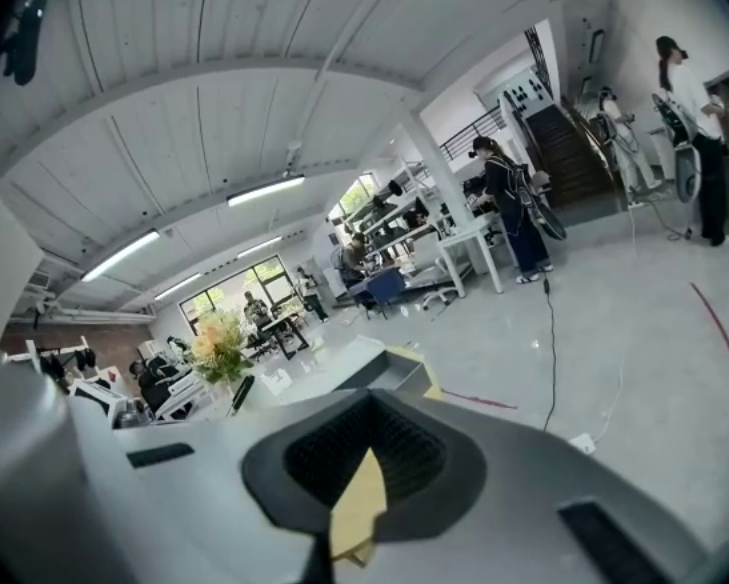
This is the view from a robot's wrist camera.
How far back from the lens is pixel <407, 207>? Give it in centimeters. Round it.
It's about 283 centimeters away.
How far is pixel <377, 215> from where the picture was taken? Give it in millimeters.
Close to 3320 millimeters.
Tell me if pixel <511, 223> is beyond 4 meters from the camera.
no
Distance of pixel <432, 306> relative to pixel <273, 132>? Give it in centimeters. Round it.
299 centimeters
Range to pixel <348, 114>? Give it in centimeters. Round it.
222 centimeters from the camera.
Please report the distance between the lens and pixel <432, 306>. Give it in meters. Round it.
2.61 meters or so.
